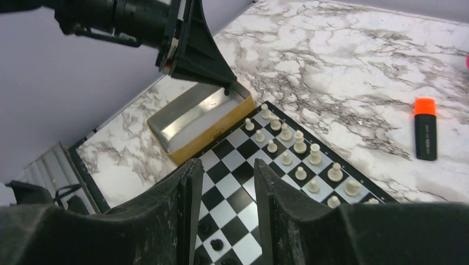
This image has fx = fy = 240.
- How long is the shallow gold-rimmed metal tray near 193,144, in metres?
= 0.204
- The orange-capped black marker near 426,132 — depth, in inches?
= 13.7
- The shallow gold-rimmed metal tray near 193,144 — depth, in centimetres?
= 41.8
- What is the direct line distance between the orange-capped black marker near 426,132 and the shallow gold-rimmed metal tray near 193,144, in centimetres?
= 35.9
